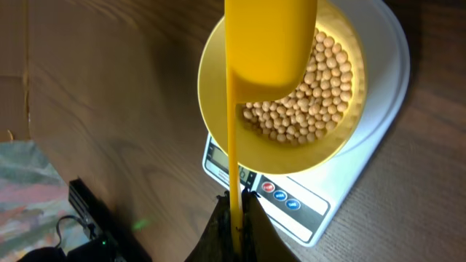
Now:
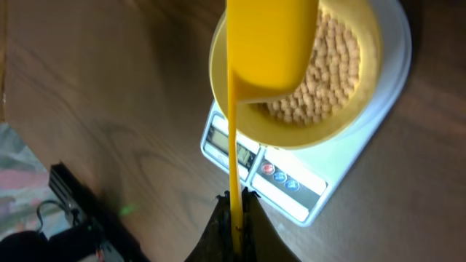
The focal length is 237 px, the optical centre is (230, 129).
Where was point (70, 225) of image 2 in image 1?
[87, 240]
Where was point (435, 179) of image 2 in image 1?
[449, 198]
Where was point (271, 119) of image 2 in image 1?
[264, 138]
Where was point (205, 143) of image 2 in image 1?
[206, 160]
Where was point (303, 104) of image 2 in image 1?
[295, 122]
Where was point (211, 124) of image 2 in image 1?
[210, 143]
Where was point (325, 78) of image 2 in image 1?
[316, 95]
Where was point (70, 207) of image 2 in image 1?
[87, 221]
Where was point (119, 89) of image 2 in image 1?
[126, 107]
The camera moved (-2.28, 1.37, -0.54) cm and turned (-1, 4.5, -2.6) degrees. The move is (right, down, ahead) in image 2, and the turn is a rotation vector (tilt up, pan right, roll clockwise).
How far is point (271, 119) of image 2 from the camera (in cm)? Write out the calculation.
In image 1: (264, 138)
Lens distortion: small
Without the rotation = (264, 138) rotated by (1, -4.5, 2.6) degrees = (245, 135)
Parallax in x = 245 - 271 = -26 px
Pixels from centre = 245 - 230 = 15 px
Depth = (focal length × move right - pixels from centre × move ahead) / parallax = (237 × (-2.28) - 15 × (-0.54)) / (-26) = (-540.36 - (-8.1)) / (-26) = -532.26 / (-26) = 20.5 cm
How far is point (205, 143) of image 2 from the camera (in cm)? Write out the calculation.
In image 1: (206, 160)
Lens distortion: small
Without the rotation = (206, 160) rotated by (1, -4.5, 2.6) degrees = (186, 155)
Parallax in x = 186 - 205 = -19 px
Pixels from centre = 186 - 230 = -44 px
Depth = (focal length × move right - pixels from centre × move ahead) / parallax = (237 × (-2.28) - (-44) × (-0.54)) / (-19) = (-540.36 - 23.76) / (-19) = -564.12 / (-19) = 29.7 cm
